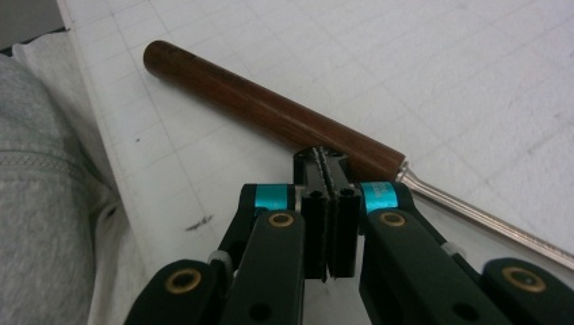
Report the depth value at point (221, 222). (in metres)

Estimated at 0.111 m.

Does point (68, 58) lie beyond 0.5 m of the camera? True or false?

false

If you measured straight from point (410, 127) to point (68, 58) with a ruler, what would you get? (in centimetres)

About 30.8 cm apart.

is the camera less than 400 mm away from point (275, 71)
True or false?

true

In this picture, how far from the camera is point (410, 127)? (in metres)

0.124 m or so.

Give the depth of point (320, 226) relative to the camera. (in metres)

I'd estimate 0.075 m.

